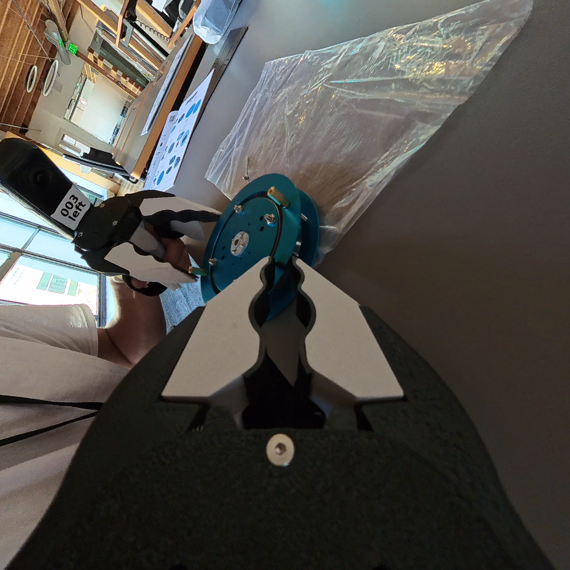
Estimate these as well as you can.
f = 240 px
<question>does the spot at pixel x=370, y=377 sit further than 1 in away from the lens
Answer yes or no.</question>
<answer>Yes.</answer>
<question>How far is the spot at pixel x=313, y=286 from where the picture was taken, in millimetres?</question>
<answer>That's 107 mm.</answer>
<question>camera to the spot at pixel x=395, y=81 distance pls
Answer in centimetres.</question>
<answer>Depth: 16.1 cm.</answer>
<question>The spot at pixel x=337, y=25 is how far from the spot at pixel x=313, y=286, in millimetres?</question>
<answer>approx 285 mm</answer>
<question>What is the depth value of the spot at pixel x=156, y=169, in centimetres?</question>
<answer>It's roughly 65.5 cm from the lens.</answer>
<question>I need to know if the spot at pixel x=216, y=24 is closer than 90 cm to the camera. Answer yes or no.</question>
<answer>Yes.</answer>
